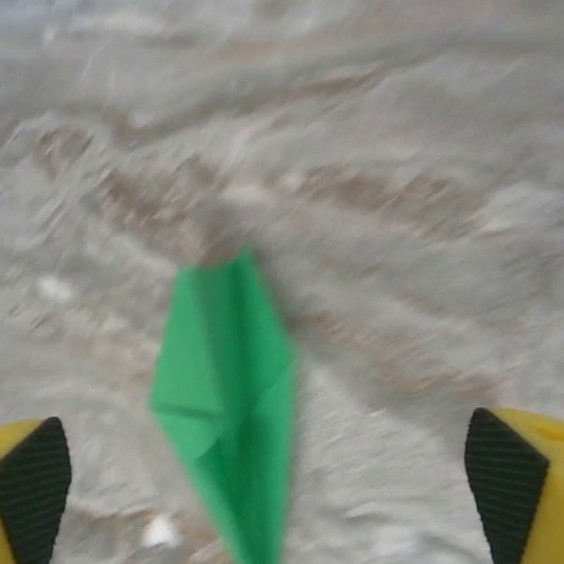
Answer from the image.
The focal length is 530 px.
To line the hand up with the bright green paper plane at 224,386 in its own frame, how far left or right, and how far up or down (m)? 0.022 meters to the left / 0.145 meters down
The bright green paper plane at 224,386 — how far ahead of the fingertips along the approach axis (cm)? about 18.1 centimeters
